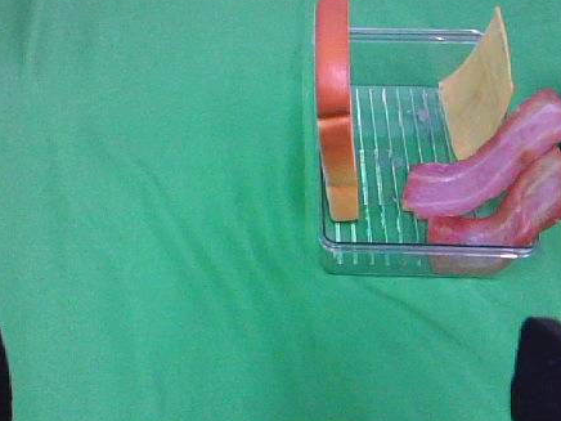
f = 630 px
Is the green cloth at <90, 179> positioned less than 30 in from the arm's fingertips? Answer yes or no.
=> Yes.
